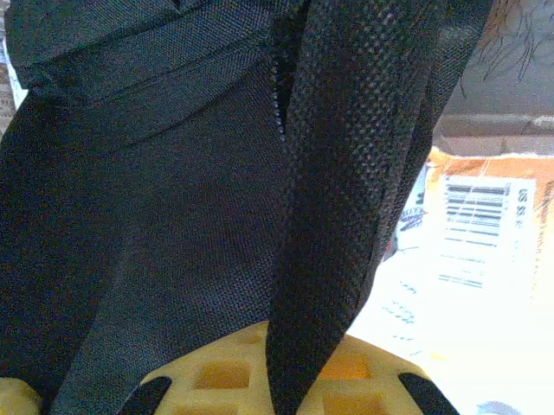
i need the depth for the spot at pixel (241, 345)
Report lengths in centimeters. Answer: It's about 7.5 centimeters away.
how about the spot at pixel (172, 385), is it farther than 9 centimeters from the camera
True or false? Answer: False.
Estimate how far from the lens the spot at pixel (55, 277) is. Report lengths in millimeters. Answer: Depth: 200 millimeters.
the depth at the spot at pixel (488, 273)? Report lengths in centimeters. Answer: Depth: 13.1 centimeters.
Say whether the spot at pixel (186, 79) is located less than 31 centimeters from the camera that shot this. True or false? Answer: True.
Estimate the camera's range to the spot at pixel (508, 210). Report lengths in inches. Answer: Estimated at 4.8 inches.
